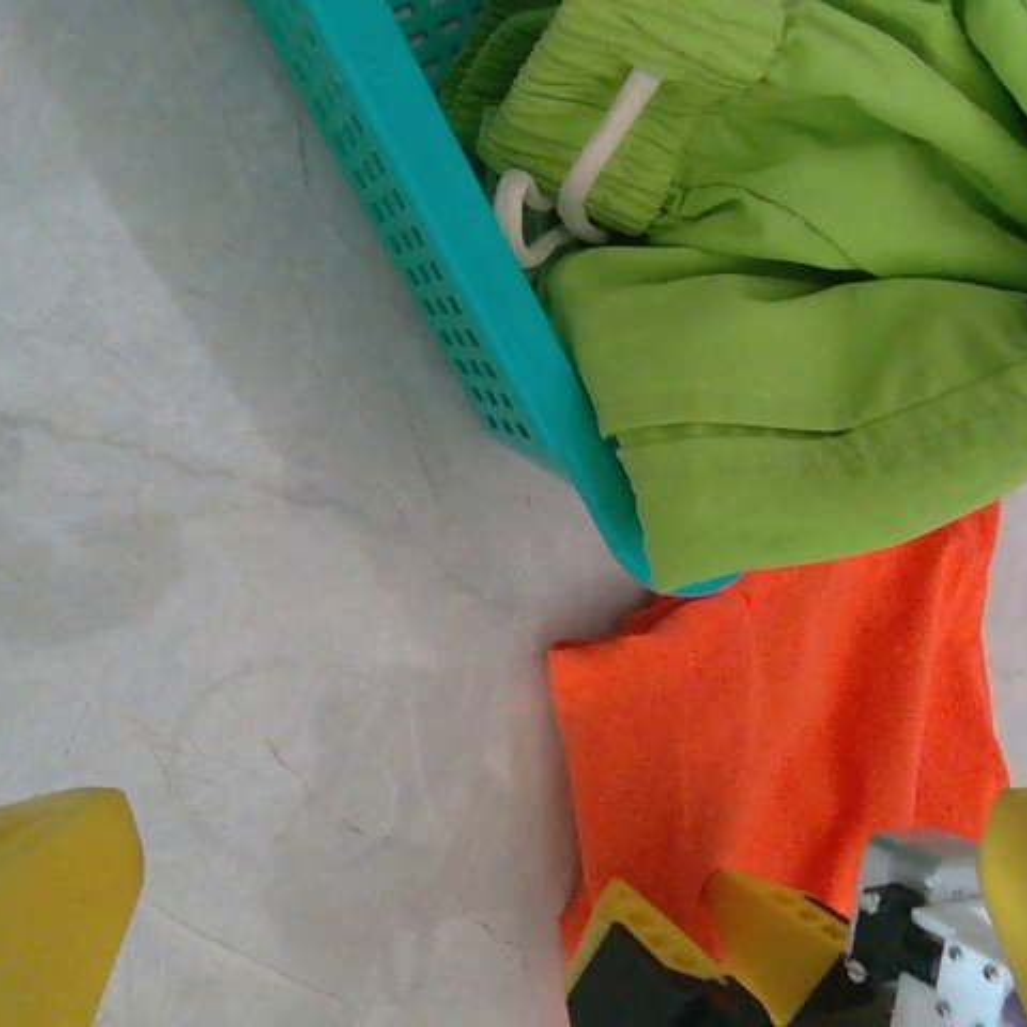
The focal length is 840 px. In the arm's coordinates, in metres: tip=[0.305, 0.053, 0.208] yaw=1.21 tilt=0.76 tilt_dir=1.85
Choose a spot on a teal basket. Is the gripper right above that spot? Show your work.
Teal basket: at (366, 63)
Spot straight below the gripper: (160, 622)
Error right in the image ≈ 0.015 m
Error up in the image ≈ 0.121 m
Image right, in the arm's axes = (cos(yaw), sin(yaw)) = (cos(1.21), sin(1.21)) = (0.353, 0.936)
Image up, in the arm's axes = (-sin(yaw), cos(yaw)) = (-0.936, 0.353)
Move = error right * image right + error up * image up = 0.015 * (0.353, 0.936) + 0.121 * (-0.936, 0.353) = (-0.108, 0.057) m
Target = tip + move = (0.305, 0.053) + (-0.108, 0.057) = (0.197, 0.110) m
Length of the move = sqrt((-0.108)^2 + 0.057^2) = 0.122 m
Lined up (within 0.02 m)? 0.122 >= 0.02, so no
